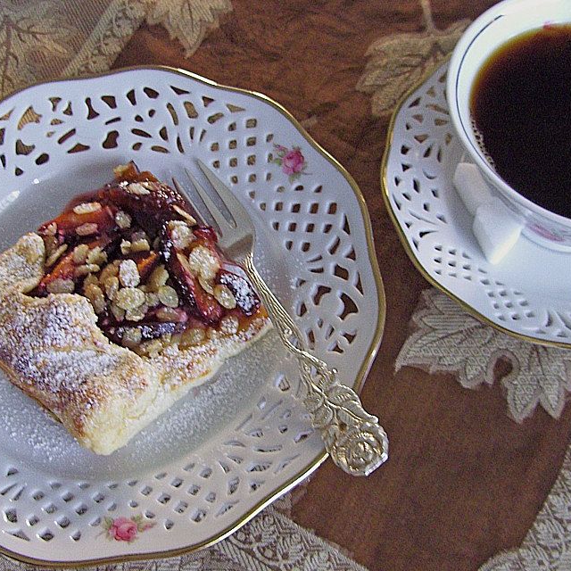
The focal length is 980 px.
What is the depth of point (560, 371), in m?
0.376
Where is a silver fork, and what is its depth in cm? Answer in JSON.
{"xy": [317, 377], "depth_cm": 36.1}
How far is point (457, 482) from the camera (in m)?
0.362
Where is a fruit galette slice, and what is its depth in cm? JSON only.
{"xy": [112, 309], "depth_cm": 37.3}
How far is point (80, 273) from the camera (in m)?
0.379
